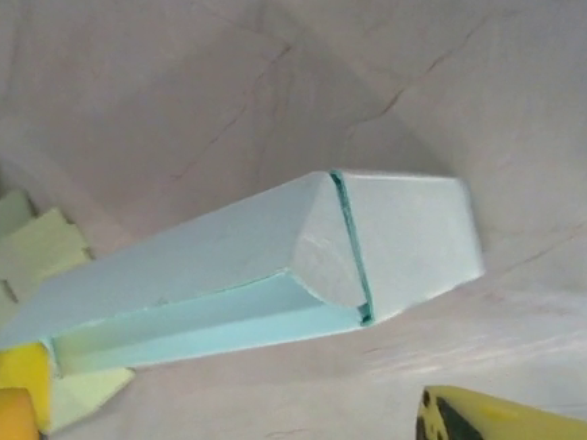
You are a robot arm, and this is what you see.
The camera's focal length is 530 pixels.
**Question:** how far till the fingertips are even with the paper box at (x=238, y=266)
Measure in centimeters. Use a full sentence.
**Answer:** Projected onto the approach axis, the distance from the fingertips to the paper box at (x=238, y=266) comes to 4.4 centimeters.

